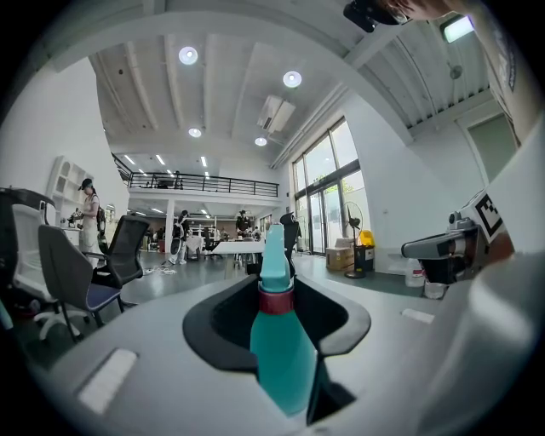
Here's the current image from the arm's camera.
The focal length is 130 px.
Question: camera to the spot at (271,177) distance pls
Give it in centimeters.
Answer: 655.5 cm

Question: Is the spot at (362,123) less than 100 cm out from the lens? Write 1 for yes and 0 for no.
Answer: 0

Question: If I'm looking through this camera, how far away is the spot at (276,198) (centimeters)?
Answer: 635.6 cm

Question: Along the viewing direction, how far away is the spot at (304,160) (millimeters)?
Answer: 5126 mm

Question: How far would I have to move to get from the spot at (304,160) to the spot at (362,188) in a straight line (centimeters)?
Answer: 296.4 cm

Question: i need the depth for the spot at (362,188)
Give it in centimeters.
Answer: 286.2 cm

